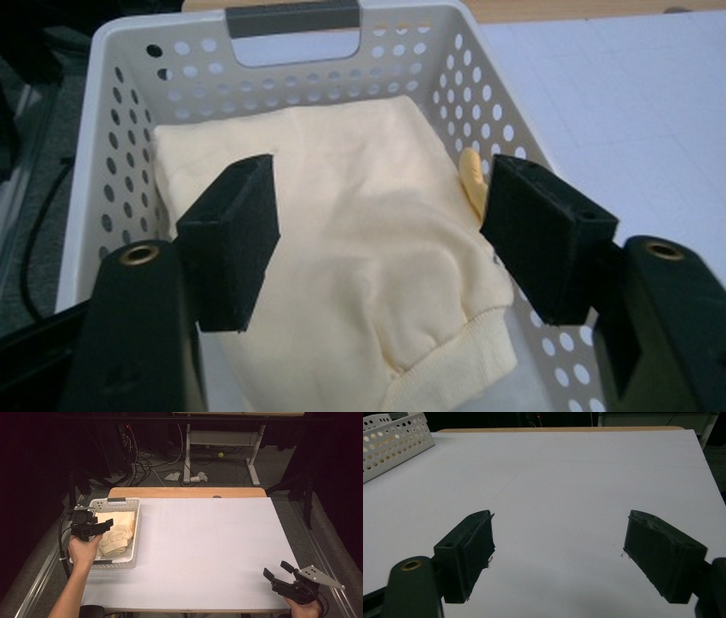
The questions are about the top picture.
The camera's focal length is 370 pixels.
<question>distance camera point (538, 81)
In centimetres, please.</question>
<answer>approx. 32 cm</answer>
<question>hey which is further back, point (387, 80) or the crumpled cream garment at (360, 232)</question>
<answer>point (387, 80)</answer>
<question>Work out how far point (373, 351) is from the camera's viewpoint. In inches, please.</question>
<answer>approx. 6 in</answer>
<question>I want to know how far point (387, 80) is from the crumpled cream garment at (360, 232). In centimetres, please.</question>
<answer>approx. 12 cm</answer>
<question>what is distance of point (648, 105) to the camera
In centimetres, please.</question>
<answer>approx. 32 cm</answer>
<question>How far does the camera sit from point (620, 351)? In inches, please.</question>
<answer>approx. 3 in</answer>
